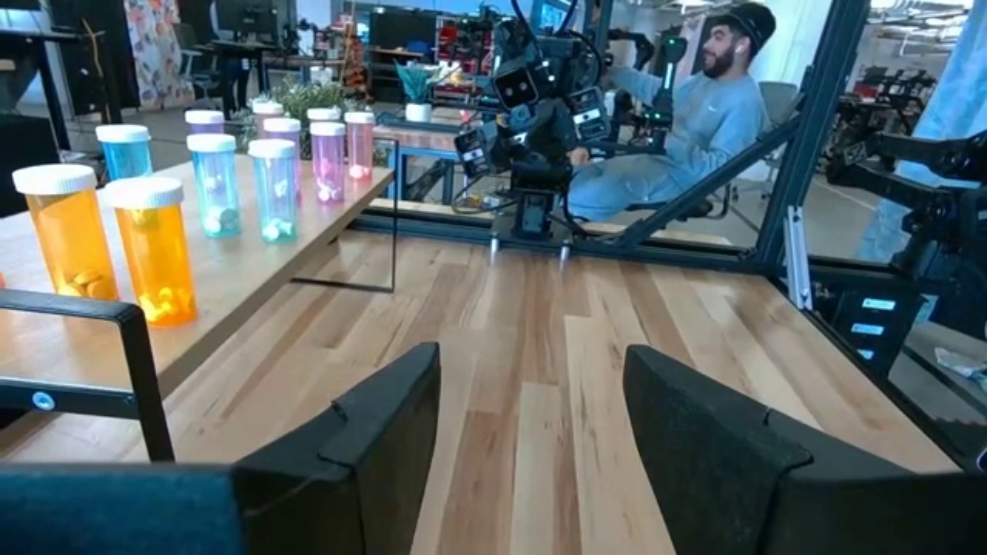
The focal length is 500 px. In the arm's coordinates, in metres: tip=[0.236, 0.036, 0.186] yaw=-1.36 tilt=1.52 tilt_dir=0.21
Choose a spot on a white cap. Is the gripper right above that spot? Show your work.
White cap: at (134, 193)
Going straight down, the gripper lands: below the picture
Error right in the picture ≈ -0.155 m
Error up in the picture ≈ 0.100 m
Picture right, in the arm's axes = (cos(yaw), sin(yaw)) = (cos(-1.36), sin(-1.36)) = (0.209, -0.978)
Picture up, in the arm's axes = (-sin(yaw), cos(yaw)) = (0.978, 0.209)
Move = error right × picture right + error up × picture up = -0.155 × (0.209, -0.978) + 0.100 × (0.978, 0.209) = (0.065, 0.172) m
Target = tip + move = (0.236, 0.036) + (0.065, 0.172) = (0.301, 0.208) m
Length of the move = √(0.065² + 0.172²) = 0.184 m
Lined up (within 0.02 m)? 0.184 ≥ 0.02, so no
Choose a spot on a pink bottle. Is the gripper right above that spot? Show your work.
Pink bottle: at (327, 131)
Going straight down, the gripper lands: below the picture
Error right in the picture ≈ -0.146 m
Error up in the picture ≈ 0.313 m
Picture right, in the arm's axes = (cos(yaw), sin(yaw)) = (cos(-1.36), sin(-1.36)) = (0.209, -0.978)
Picture up, in the arm's axes = (-sin(yaw), cos(yaw)) = (0.978, 0.209)
Move = error right × picture right + error up × picture up = -0.146 × (0.209, -0.978) + 0.313 × (0.978, 0.209) = (0.276, 0.208) m
Target = tip + move = (0.236, 0.036) + (0.276, 0.208) = (0.512, 0.244) m
Length of the move = √(0.276² + 0.208²) = 0.346 m
Lined up (within 0.02 m)? 0.346 ≥ 0.02, so no
